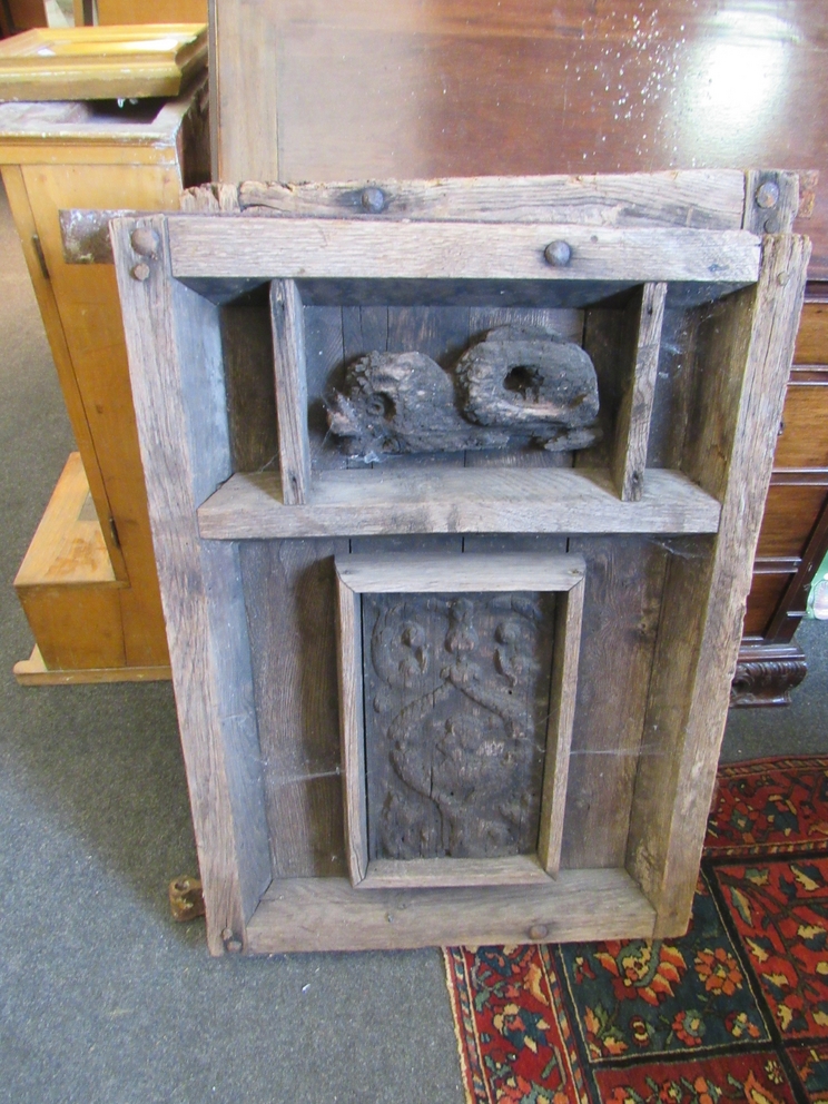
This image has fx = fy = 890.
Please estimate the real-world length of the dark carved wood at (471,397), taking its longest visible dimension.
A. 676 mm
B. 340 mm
B
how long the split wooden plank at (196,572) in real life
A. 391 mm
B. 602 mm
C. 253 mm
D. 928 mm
D
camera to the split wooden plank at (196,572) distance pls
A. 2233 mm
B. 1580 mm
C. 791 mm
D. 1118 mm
D
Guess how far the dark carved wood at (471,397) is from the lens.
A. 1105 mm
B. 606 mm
A
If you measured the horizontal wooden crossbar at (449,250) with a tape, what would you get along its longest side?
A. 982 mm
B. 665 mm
B
